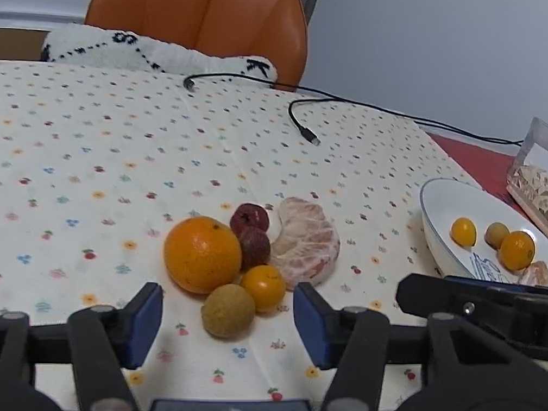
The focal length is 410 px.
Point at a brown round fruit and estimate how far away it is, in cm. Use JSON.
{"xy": [227, 310], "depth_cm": 18.8}
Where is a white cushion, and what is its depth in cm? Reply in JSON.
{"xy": [153, 55], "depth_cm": 75.0}
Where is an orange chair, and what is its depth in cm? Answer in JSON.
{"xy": [199, 6], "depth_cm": 83.4}
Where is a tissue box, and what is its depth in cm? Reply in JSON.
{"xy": [547, 194], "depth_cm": 45.7}
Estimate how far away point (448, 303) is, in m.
0.145
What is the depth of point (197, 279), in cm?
20.1
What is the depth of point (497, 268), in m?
0.322
